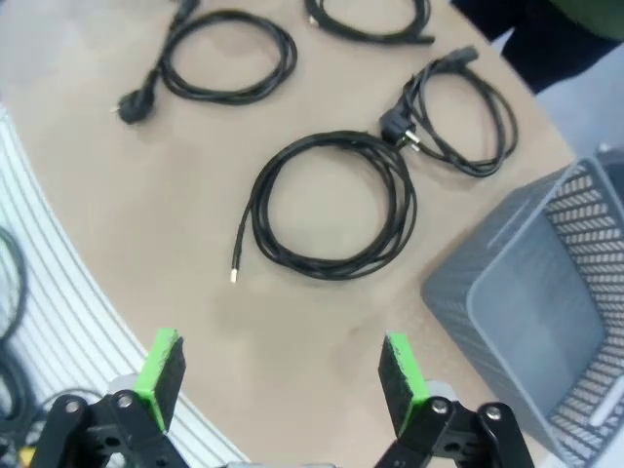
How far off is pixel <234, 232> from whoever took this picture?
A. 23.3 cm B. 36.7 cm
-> B
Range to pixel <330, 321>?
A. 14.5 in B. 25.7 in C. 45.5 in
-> A
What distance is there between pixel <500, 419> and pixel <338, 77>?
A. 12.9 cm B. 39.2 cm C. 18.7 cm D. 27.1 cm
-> B
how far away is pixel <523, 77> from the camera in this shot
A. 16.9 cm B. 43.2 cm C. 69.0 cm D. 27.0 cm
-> C
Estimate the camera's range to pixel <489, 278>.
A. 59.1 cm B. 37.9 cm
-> B
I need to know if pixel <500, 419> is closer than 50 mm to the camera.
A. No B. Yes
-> A
